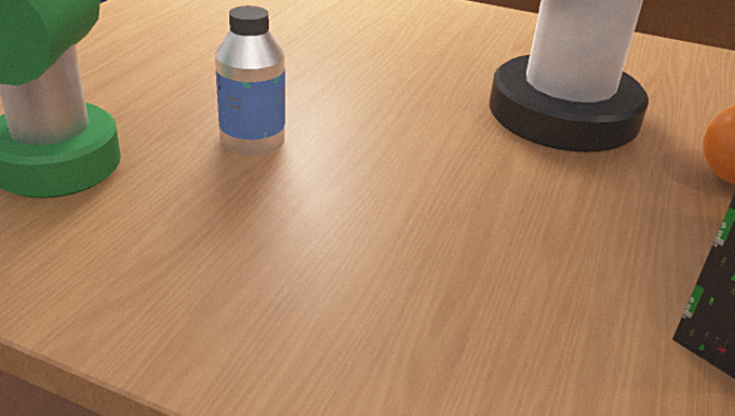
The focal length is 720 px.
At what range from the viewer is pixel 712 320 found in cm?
41.2

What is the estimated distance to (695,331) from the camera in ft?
1.39

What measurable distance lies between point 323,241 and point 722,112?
1.105 ft

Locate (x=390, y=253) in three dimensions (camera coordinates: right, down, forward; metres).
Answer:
(0.016, 0.031, 0.488)

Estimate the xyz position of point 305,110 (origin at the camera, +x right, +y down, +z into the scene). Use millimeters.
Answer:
(-57, -88, 648)

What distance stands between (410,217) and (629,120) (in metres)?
0.22

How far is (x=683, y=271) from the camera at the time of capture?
49.3 centimetres

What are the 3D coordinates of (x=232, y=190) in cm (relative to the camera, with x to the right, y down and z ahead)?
(-10.1, -1.3, 53.7)

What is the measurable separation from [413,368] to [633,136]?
0.34 metres

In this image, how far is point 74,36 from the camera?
481 mm

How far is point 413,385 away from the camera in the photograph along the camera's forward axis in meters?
0.40

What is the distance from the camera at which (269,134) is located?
574mm

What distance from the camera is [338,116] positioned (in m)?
0.64

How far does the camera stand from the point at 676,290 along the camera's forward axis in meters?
0.48

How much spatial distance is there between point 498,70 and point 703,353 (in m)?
0.33

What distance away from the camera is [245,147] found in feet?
1.89
